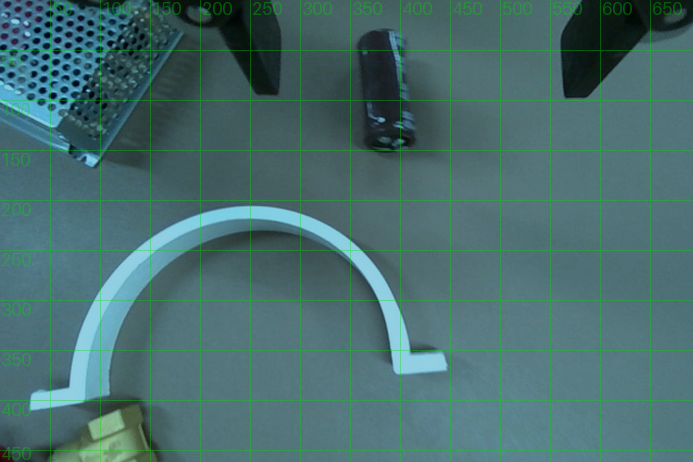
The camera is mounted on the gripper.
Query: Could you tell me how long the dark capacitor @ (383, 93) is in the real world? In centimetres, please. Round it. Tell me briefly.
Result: 7cm or so.
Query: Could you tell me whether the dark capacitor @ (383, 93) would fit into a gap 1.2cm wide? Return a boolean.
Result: False
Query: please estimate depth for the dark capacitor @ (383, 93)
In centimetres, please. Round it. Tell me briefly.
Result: Roughly 26cm from the viewpoint.
